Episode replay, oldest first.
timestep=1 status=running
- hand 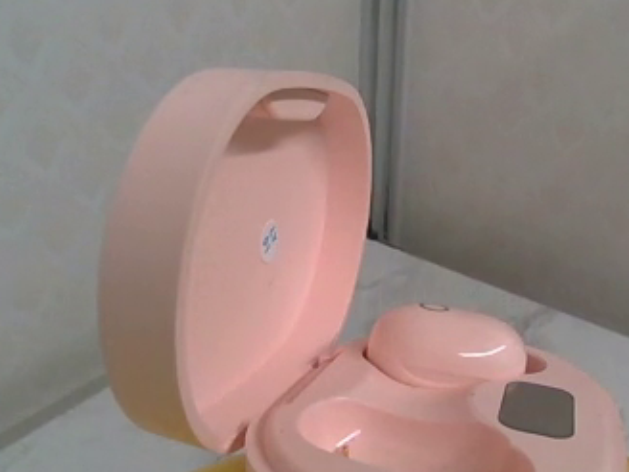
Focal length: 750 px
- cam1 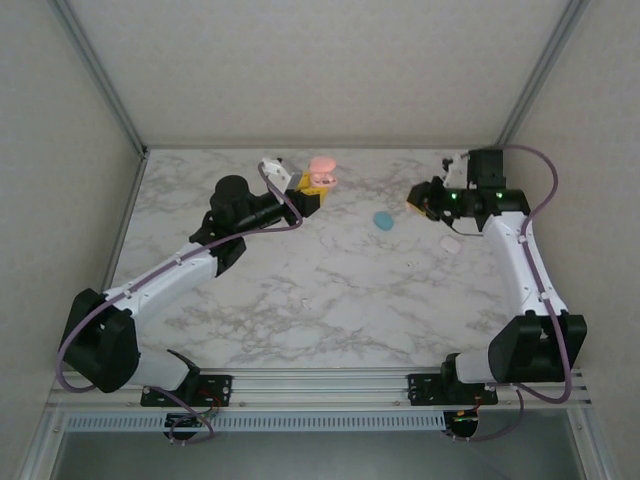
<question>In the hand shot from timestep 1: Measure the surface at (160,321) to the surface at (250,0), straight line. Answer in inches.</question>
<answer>24.3</answer>
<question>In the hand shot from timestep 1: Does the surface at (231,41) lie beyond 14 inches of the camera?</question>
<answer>yep</answer>
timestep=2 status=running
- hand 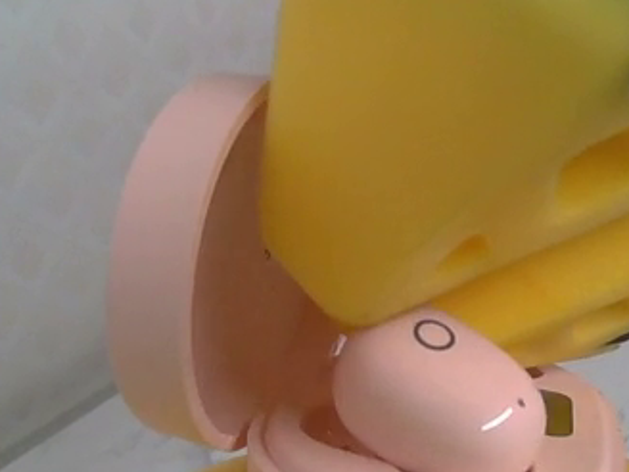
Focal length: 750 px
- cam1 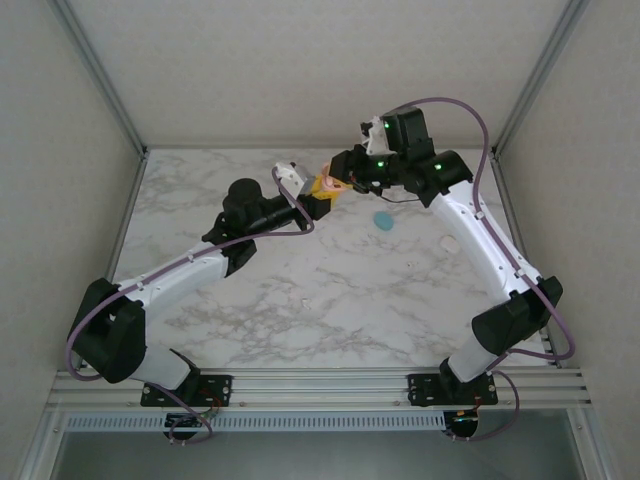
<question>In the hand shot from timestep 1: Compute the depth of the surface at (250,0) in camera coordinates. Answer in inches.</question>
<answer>25.5</answer>
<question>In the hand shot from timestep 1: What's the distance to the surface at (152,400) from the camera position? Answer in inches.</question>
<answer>2.8</answer>
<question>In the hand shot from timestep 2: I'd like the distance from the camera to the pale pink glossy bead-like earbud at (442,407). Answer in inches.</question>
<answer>2.4</answer>
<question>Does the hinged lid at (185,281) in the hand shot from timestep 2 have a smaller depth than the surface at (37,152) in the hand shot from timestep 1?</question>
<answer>yep</answer>
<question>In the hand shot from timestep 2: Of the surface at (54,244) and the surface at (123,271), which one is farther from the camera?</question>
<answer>surface at (54,244)</answer>
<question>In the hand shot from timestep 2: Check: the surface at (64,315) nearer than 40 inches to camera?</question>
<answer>yep</answer>
